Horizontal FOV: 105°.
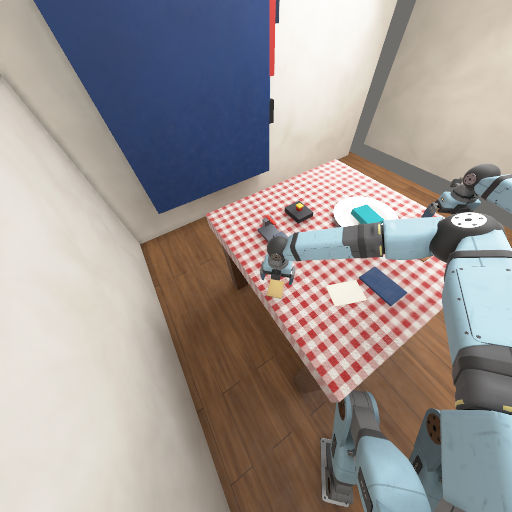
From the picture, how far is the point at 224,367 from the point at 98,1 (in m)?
2.03

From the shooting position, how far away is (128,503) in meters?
0.47

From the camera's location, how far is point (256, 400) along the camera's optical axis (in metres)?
1.20

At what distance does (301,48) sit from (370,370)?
230.0 centimetres

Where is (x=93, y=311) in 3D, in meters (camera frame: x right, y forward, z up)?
(-0.598, 0.718, -0.204)

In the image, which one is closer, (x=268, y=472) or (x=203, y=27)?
(x=268, y=472)

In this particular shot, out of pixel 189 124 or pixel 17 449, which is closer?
pixel 17 449

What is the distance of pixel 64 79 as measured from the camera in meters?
1.09

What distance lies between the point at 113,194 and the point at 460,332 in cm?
204.6

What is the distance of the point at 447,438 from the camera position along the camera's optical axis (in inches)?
8.84

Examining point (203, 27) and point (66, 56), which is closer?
point (66, 56)

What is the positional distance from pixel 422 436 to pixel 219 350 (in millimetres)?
1102

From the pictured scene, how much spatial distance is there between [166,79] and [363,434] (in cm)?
197.2

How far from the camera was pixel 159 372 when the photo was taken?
0.97 m

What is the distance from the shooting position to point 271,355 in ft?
4.39

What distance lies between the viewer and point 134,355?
0.83 meters

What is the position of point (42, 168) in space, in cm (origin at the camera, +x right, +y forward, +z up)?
(-98.0, 89.7, 40.1)

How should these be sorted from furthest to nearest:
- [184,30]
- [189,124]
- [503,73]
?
[503,73] > [189,124] > [184,30]

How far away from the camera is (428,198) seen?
221.2 cm

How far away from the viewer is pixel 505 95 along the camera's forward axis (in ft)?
5.82

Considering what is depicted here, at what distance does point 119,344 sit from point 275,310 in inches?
24.73

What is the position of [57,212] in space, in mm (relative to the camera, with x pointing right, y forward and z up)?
(-841, 828, 184)

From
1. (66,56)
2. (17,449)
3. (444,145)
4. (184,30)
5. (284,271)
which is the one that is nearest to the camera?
(17,449)
